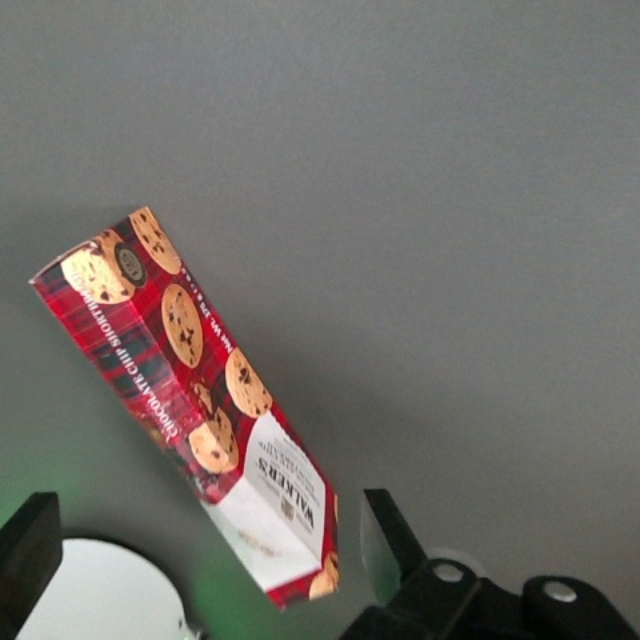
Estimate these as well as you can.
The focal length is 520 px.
The distance separating the box at <122, 292> from the fingertips is 11.1 centimeters.
